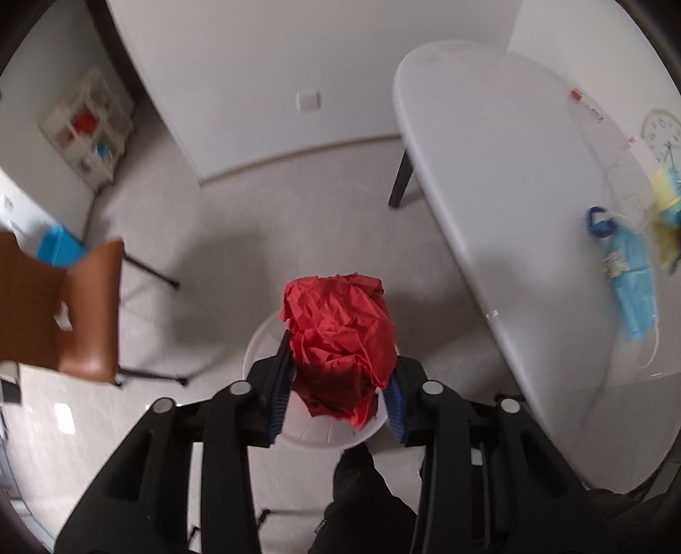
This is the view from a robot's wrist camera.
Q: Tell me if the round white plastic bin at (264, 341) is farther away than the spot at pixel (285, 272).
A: No.
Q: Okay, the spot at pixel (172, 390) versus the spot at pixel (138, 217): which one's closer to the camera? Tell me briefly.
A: The spot at pixel (172, 390) is in front.
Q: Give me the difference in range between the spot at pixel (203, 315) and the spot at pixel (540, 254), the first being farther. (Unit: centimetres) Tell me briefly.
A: Something like 77 cm.
